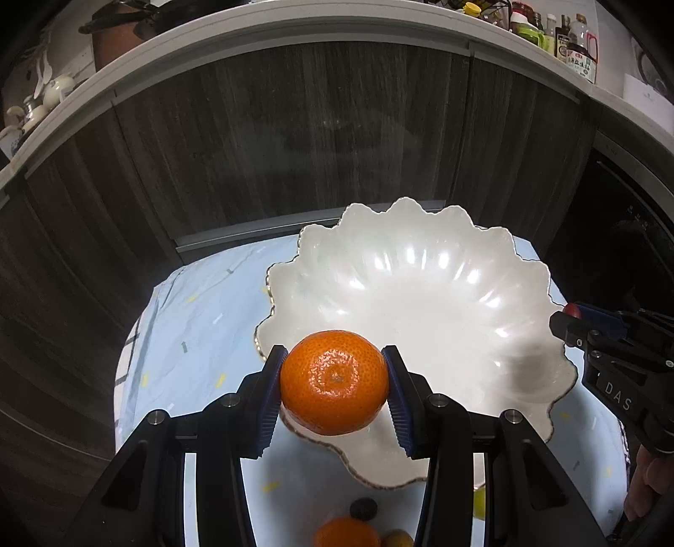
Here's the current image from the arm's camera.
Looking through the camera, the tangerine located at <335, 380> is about 8.8 cm away.
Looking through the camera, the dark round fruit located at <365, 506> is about 14.3 cm away.
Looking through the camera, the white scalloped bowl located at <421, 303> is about 26.6 cm away.
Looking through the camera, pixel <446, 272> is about 27.8 cm away.
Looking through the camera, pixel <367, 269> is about 28.1 cm away.
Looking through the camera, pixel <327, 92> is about 30.6 cm away.
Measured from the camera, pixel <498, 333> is 23.1 cm away.
